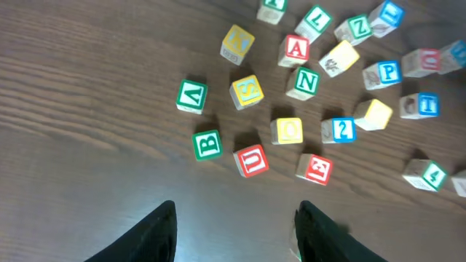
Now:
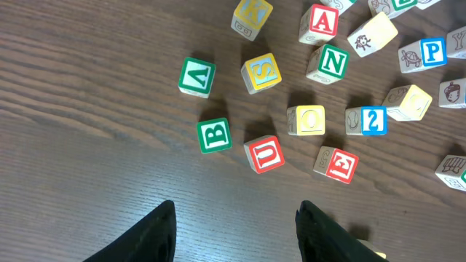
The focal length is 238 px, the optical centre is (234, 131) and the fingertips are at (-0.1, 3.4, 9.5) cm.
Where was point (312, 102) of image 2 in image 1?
[291, 116]
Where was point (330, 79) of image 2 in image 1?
[305, 96]
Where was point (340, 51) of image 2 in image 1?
[312, 72]
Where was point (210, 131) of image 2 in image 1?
[204, 141]
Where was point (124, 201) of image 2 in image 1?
[126, 206]
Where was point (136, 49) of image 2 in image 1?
[139, 74]
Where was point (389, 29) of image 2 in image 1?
[352, 54]
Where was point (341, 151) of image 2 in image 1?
[317, 157]
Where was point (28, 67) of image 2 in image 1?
[45, 90]
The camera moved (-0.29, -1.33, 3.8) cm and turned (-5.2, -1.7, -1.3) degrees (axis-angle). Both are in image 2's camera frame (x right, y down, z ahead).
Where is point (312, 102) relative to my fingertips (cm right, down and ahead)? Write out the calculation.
In image 1: (291, 116)
Lens distortion: small, but the point shifts too little to triangulate reliably
Estimated depth: about 26.9 cm
Right of the camera = (x - centre x) * depth / focal length = (312 - 234) * 26.9 / 238 = 8.8 cm
Down from the camera = (y - centre y) * depth / focal length = (102 - 131) * 26.9 / 238 = -3.3 cm
From the fingertips = (right, down, depth) - fingertips = (8.8, -3.3, 26.9) - (-0.1, 3.4, 9.5) = (8.9, -6.7, 17.4) cm
Would closing now pinch that exact spot? no
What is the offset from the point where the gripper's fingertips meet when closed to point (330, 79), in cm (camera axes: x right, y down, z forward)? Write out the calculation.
In image 1: (305, 96)
Lens distortion: small
Corrected for the turn = (305, 96) rotated by (5.2, 1.7, 1.3) degrees = (315, 75)
Shift in x = 315 - 330 = -15 px
Pixels from centre = 315 - 234 = 81 px
Depth = (focal length * move right - pixels from centre * move ahead) / shift = (238 * (-0.29) - 81 * 3.8) / (-15) = (-69.02 - 307.8) / (-15) = -376.82 / (-15) = 25.1 cm
Right of the camera = (x - centre x) * depth / focal length = (330 - 234) * 25.1 / 238 = 10.1 cm
Down from the camera = (y - centre y) * depth / focal length = (79 - 131) * 25.1 / 238 = -5.5 cm
From the fingertips = (right, down, depth) - fingertips = (10.1, -5.5, 25.1) - (-0.1, 3.4, 9.5) = (10.2, -8.9, 15.6) cm
Would closing now pinch that exact spot? no
